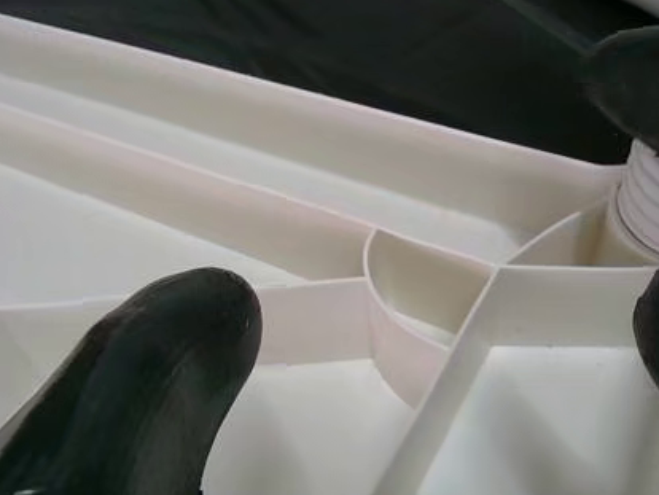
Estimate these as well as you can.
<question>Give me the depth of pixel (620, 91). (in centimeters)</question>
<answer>roughly 13.2 cm</answer>
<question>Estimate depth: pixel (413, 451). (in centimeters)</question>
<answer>roughly 15.9 cm</answer>
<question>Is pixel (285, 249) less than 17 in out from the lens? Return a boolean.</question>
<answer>true</answer>
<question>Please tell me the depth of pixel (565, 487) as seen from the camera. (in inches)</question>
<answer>roughly 5.8 in</answer>
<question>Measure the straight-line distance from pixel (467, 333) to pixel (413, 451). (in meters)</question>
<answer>roughly 0.033 m</answer>
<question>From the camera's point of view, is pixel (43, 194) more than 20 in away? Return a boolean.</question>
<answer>false</answer>
